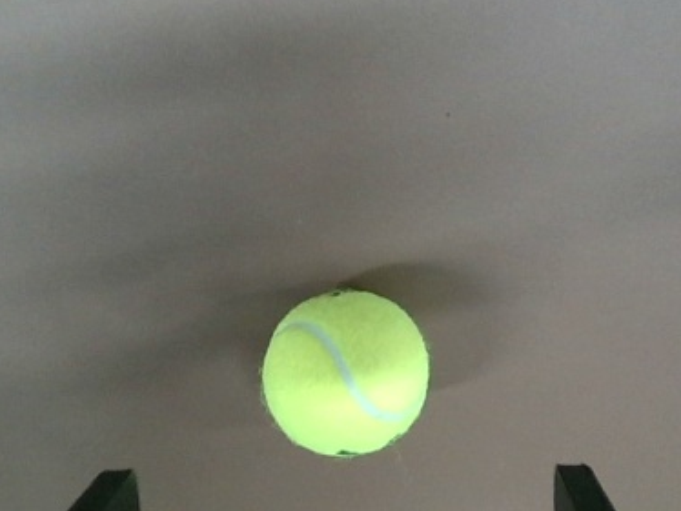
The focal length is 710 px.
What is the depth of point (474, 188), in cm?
29.5
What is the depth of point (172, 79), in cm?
27.5
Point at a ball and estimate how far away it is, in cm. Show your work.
Pixel: (346, 359)
Endpoints: (263, 372), (428, 372)
Span in pixels = 428 - 263 = 165 px
True span: about 6.6 cm
Distance = focal length * true span / span in pixels = 710 * 6.6 / 165 = 28.4 cm
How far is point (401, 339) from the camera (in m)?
0.279
